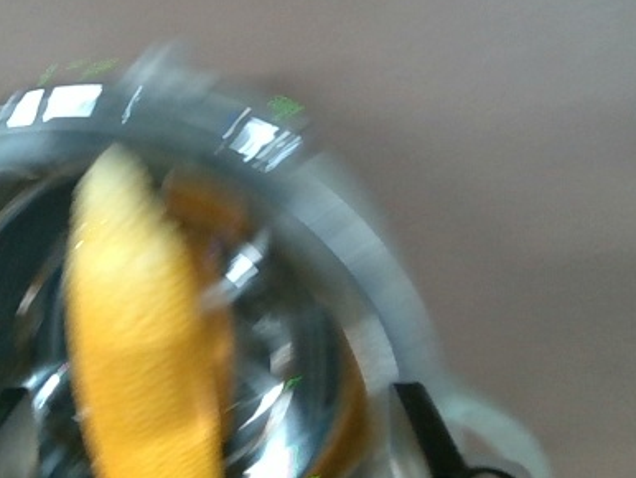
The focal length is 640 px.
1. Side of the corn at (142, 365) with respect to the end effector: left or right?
left
